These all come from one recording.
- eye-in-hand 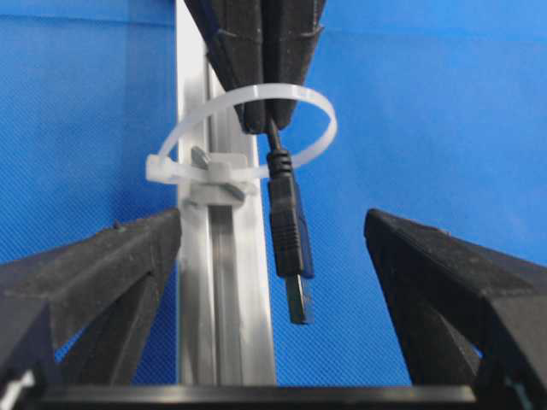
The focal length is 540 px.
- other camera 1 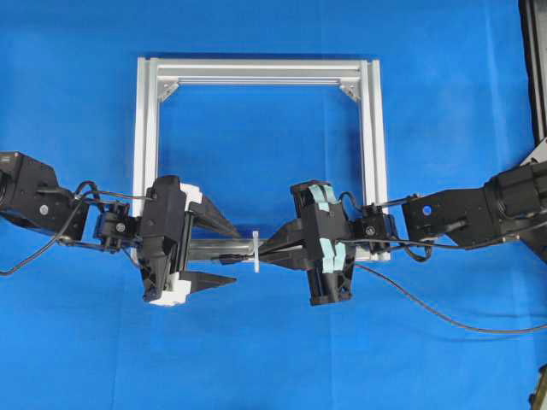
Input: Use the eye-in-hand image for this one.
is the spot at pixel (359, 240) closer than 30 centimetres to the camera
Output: Yes
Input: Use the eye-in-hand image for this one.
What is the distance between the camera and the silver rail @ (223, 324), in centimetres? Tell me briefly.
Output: 16.8 centimetres or so.
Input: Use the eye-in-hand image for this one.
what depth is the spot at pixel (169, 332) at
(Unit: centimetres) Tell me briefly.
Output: 18.1 centimetres, roughly.
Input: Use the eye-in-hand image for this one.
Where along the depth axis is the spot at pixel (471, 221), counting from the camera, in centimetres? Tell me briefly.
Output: Depth: 22.7 centimetres.
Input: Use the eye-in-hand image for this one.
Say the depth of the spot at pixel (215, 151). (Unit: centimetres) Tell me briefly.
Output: 19.5 centimetres.
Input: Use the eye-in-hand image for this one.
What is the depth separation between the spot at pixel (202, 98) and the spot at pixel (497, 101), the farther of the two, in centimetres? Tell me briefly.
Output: 6.0 centimetres.
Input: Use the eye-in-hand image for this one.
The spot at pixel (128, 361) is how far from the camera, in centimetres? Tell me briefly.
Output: 12.2 centimetres, roughly.
